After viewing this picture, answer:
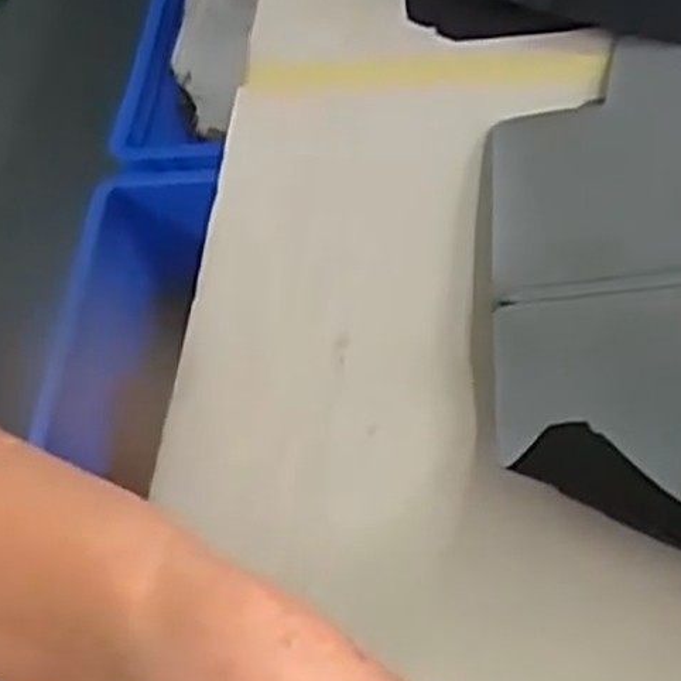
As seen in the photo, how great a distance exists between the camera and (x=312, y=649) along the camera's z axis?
212 mm

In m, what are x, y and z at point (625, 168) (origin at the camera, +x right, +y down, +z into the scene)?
(0.107, -0.064, 0.385)

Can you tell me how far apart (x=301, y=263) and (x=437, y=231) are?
0.167 ft

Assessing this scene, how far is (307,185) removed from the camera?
0.400m

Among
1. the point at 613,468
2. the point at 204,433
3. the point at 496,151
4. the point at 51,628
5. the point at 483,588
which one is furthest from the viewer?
the point at 496,151

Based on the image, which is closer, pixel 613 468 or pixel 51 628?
pixel 51 628

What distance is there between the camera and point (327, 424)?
34.6 cm

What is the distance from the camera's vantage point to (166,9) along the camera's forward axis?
4.617 feet

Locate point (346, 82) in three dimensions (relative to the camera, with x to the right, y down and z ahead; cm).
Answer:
(0.4, -10.7, 44.4)

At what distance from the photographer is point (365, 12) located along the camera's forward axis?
47.9 cm

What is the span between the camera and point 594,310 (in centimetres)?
34.3

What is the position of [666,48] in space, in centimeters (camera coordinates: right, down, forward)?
(13.4, -11.9, 42.5)

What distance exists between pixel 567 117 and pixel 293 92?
0.374 feet

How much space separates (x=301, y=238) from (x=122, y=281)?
939mm

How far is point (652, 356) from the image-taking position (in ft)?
1.083

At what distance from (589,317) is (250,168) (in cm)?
14.7

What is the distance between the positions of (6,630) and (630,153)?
275 millimetres

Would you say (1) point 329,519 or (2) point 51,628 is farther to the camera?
(1) point 329,519

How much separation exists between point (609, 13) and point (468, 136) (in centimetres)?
8.9

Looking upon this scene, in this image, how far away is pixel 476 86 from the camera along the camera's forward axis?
43.4cm

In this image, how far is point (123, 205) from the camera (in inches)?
48.75

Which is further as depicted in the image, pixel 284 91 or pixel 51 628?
pixel 284 91

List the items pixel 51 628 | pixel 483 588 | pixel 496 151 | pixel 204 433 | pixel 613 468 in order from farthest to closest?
1. pixel 496 151
2. pixel 204 433
3. pixel 483 588
4. pixel 613 468
5. pixel 51 628
